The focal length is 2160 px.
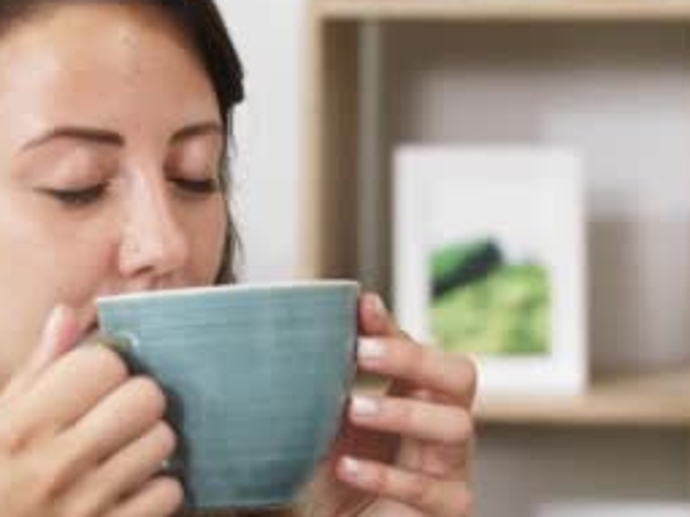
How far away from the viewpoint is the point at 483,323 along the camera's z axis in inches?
99.5

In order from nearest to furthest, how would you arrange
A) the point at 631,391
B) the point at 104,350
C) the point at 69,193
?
the point at 104,350 → the point at 69,193 → the point at 631,391

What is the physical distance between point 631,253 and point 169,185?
1.67 metres

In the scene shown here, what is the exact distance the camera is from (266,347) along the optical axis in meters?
0.88

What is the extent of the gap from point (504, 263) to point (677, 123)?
1.14 ft

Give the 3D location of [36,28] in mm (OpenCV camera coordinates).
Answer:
(-168, -126, 1173)

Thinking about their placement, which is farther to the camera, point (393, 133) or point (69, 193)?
point (393, 133)

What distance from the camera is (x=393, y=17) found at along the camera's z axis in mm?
2545

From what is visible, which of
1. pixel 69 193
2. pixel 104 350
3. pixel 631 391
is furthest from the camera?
pixel 631 391

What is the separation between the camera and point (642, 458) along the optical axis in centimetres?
279

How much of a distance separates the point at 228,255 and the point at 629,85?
4.77 feet

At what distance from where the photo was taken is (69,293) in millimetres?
1114

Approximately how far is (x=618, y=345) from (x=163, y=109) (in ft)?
5.54

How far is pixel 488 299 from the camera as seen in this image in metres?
2.53

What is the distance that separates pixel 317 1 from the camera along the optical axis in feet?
8.14

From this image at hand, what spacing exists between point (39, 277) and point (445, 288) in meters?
1.44

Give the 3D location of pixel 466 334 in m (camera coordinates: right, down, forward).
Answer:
(0.14, 0.09, 2.53)

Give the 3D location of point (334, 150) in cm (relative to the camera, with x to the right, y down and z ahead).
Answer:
(-1, -13, 260)

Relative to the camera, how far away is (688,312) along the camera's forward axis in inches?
108

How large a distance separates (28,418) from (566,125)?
74.6 inches

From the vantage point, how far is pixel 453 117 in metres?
2.77

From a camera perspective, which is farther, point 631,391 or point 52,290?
point 631,391

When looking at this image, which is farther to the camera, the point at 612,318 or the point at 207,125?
the point at 612,318
